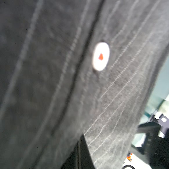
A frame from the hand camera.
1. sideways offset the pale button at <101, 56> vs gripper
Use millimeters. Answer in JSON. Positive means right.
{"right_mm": 17}
